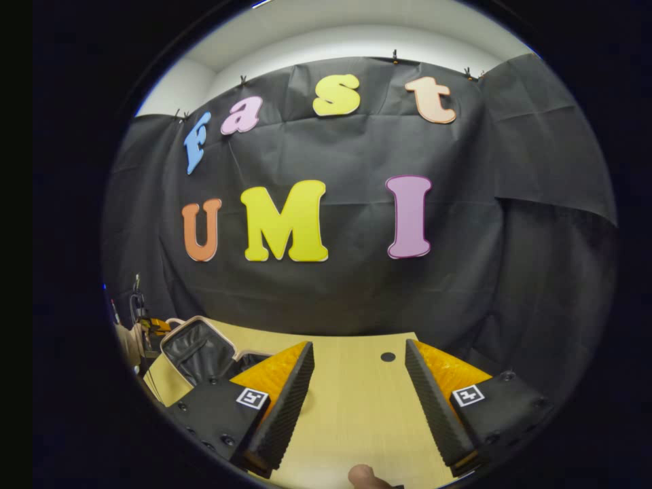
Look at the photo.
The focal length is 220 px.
the table located at column 352, row 407 depth (cm):
45.3
the spot at column 290, row 121 z-depth (cm):
75.3
the spot at column 382, row 267 z-depth (cm):
77.9
camera range to the spot at column 318, row 163 (cm):
75.9
distance camera to the spot at column 397, row 307 (cm):
79.8
direct distance the spot at column 358, row 299–the spot at column 318, row 163 (cm):
58.9
the spot at column 288, row 221 depth (from camera) (cm):
80.4
